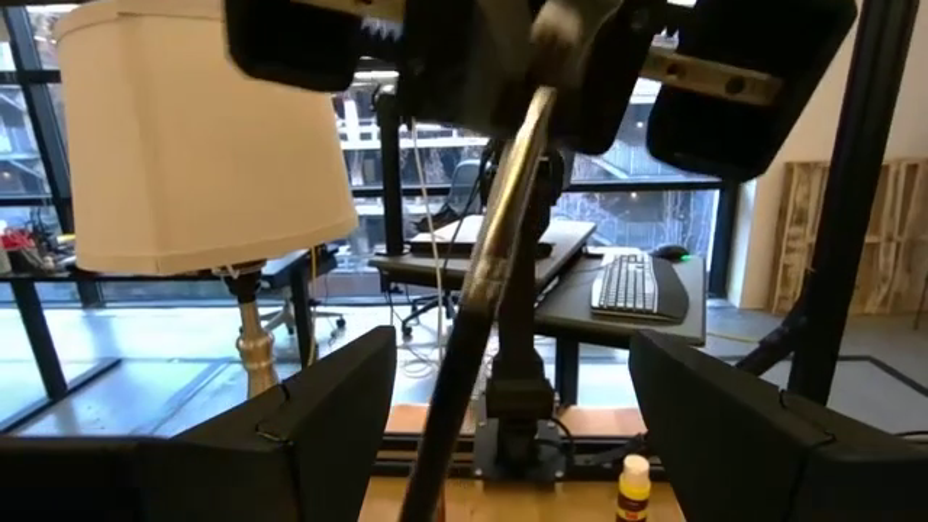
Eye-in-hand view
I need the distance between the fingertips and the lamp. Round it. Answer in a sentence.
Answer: Measured from the fingertips, the lamp is 35 cm away.
